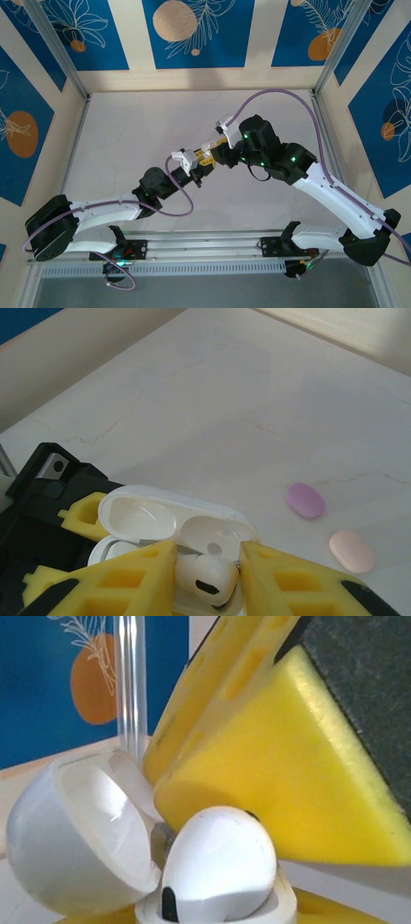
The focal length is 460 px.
The 3D distance between the surface at (266, 815) and the surface at (317, 826) comes to 0.3 in.
The surface at (205, 867) sits 2.4 in from the camera.
The camera is separated from the surface at (207, 898) by 2.3 in.
Measured in 3D, the distance from the surface at (205, 867) to the surface at (206, 756) is 0.6 in.
Relative to the camera, the surface at (317, 826) sits at a depth of 2.5 in.
The distance of the surface at (360, 773) from the surface at (207, 898) is about 1.0 in.
